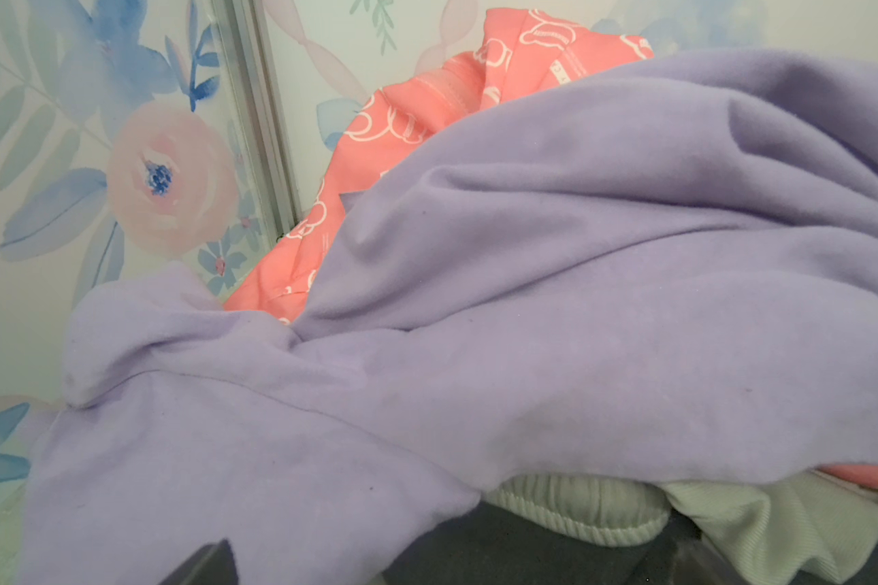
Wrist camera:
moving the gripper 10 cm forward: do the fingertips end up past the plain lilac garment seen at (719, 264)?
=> Yep.
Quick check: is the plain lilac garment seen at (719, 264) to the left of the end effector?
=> Nope.
